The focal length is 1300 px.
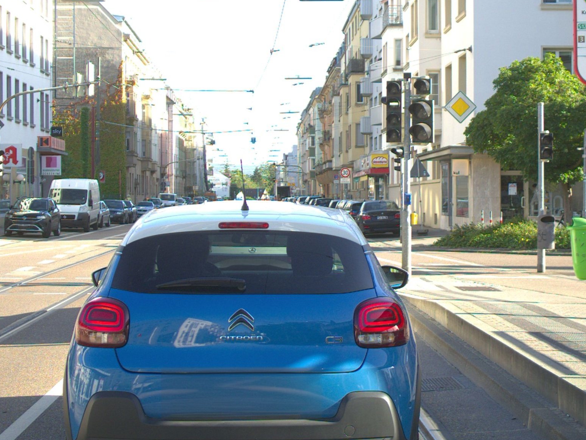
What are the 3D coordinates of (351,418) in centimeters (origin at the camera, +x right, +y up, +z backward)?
(26, -87, -577)

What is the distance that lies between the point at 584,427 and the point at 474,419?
1.13m

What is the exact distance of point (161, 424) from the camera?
5816mm

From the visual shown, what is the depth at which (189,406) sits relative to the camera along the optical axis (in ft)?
18.7

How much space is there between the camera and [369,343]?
19.3 feet

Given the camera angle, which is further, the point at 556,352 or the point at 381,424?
the point at 556,352

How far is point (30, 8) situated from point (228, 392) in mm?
61944

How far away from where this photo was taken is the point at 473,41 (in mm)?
51013

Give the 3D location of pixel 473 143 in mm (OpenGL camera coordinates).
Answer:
(6519, 2740, -47187)

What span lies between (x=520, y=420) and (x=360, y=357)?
10.9ft

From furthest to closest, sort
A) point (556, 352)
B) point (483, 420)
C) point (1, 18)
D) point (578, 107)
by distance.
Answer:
point (1, 18) → point (578, 107) → point (556, 352) → point (483, 420)

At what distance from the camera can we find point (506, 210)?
48232mm

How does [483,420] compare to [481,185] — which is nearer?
[483,420]

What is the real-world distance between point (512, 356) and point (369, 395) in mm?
4835

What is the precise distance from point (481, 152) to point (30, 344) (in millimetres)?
35191

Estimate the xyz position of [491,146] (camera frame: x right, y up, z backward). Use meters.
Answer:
(6.36, 2.32, -41.76)

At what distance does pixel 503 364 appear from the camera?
1084 centimetres

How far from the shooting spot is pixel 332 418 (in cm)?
578

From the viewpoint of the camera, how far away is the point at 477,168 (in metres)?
48.6

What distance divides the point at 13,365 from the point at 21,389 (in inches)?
57.6

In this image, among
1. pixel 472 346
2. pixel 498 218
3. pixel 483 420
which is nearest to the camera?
pixel 483 420

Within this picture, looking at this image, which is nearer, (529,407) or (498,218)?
(529,407)

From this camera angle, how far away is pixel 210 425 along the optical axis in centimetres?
577
